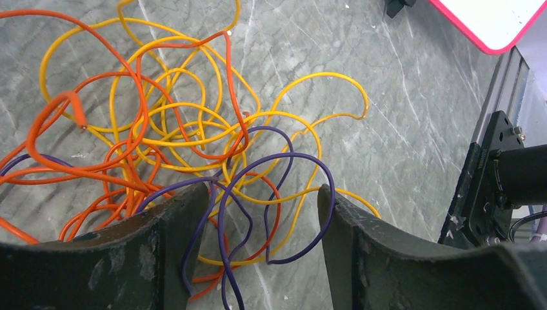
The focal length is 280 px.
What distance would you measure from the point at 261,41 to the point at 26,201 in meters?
0.161

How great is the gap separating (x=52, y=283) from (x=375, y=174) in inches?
8.57

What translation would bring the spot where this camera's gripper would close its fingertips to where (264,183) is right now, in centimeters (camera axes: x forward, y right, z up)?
(2.6, 0.1, 0.1)

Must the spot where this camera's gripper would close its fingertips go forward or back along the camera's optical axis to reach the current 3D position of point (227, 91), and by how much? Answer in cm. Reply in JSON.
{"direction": "forward", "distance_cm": 2.7}

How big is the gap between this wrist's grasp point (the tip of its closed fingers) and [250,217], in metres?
0.026

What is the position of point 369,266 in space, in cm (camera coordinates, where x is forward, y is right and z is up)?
(7.2, 2.5, -2.8)

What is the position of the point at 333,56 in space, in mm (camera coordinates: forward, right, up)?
(233, 51, 84)

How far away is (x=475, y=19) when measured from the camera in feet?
0.921

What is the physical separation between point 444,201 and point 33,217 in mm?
313

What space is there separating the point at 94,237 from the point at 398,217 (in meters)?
0.221

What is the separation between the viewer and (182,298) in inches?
4.45

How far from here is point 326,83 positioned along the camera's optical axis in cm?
22.1

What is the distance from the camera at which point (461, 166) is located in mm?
301

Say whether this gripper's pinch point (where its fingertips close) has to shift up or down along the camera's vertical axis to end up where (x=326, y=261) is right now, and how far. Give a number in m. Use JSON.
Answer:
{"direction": "down", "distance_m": 0.031}

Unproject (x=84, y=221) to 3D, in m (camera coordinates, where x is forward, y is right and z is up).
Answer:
(0.125, -0.085, -0.029)

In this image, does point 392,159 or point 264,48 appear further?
point 392,159

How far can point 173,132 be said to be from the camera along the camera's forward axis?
0.152m

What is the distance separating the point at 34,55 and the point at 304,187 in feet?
0.530

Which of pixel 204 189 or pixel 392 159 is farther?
pixel 392 159

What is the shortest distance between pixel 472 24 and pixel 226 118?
281 mm

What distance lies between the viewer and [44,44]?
0.431 ft

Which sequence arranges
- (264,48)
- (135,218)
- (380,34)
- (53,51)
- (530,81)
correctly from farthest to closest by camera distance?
(530,81) > (380,34) > (264,48) > (53,51) > (135,218)

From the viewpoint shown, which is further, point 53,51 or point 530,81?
point 530,81

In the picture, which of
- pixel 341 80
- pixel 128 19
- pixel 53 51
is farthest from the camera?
pixel 341 80

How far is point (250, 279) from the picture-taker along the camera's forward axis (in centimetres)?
15.8

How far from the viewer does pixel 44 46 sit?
0.131 m

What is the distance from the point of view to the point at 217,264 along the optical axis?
15.0cm
